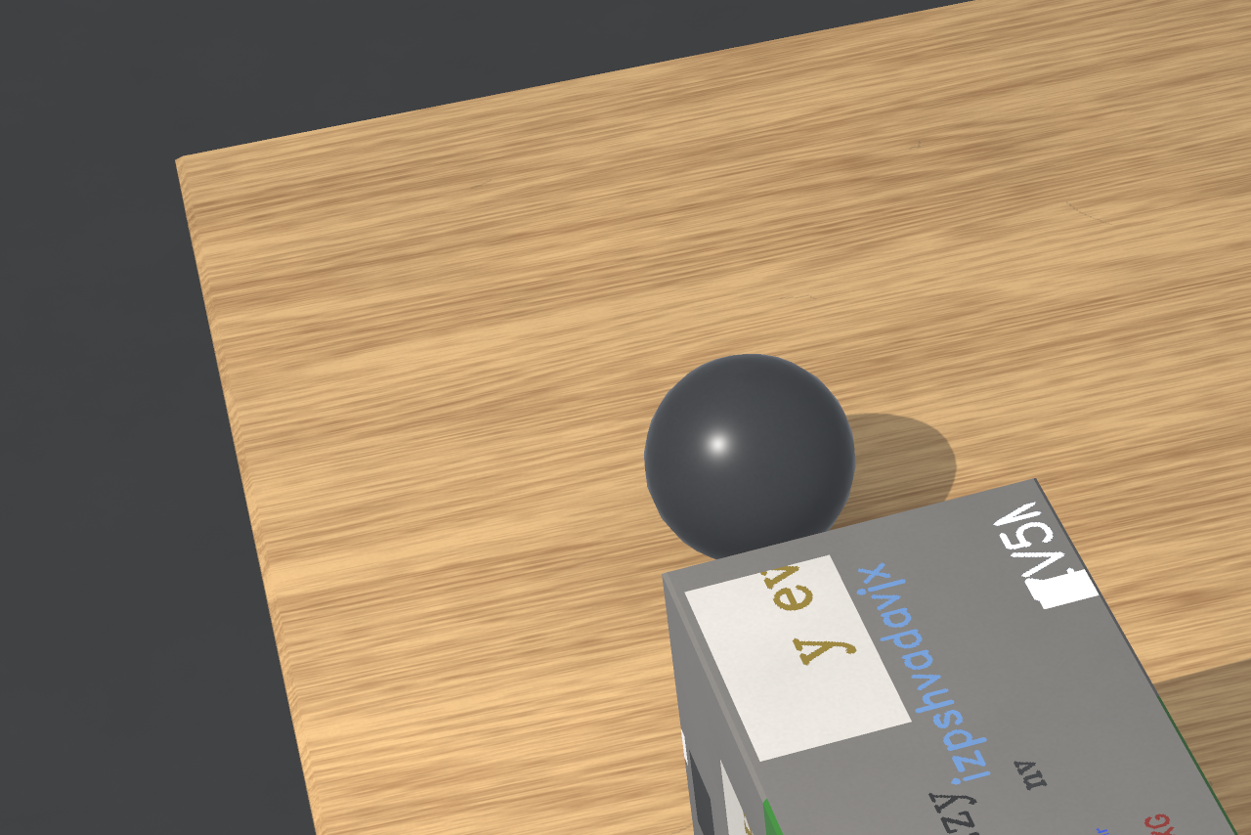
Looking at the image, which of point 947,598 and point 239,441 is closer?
point 947,598

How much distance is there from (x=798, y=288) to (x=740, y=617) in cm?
20.8

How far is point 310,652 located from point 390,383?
0.087m

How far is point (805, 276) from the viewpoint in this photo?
95.7cm

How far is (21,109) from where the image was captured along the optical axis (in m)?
2.417

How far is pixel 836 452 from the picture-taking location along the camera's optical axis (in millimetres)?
862

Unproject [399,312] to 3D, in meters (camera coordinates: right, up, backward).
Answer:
(-0.050, 0.023, -0.961)

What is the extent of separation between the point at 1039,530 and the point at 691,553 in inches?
5.31

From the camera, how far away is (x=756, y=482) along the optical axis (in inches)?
33.64

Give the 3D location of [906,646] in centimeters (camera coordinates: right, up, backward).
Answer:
(4.9, -4.0, -74.6)

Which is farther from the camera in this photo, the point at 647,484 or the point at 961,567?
the point at 647,484

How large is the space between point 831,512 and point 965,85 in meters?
0.176

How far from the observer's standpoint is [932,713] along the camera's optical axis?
733mm

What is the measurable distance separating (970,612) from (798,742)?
0.141 ft

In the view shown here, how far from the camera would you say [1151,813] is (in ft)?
2.325

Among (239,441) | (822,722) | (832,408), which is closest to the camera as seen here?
(822,722)

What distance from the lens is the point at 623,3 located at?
2440 millimetres

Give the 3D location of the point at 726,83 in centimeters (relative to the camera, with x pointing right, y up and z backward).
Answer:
(2.4, 7.9, -101.8)

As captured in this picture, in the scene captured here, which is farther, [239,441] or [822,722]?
[239,441]

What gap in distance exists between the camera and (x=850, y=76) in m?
1.016

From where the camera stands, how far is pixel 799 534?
0.863m

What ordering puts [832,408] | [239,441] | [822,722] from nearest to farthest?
[822,722] → [832,408] → [239,441]

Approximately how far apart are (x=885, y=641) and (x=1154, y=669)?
11.5 centimetres
